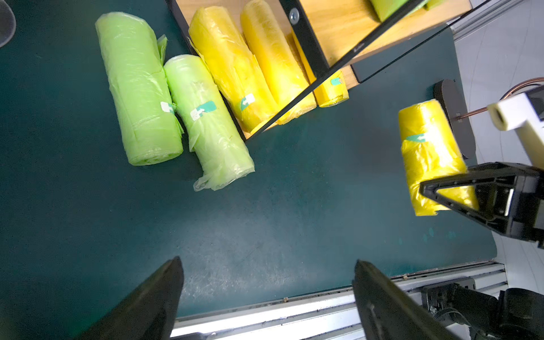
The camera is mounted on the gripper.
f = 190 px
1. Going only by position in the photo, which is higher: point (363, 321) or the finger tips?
the finger tips
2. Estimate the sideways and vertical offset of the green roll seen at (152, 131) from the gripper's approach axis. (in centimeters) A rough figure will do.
left: 11 cm / up: 3 cm
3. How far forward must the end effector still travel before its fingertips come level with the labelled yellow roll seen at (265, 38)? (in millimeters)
214 mm
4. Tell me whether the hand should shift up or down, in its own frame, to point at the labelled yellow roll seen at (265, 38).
up
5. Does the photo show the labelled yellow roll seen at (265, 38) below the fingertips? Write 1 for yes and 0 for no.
0
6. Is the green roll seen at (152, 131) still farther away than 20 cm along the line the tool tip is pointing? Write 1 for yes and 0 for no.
0
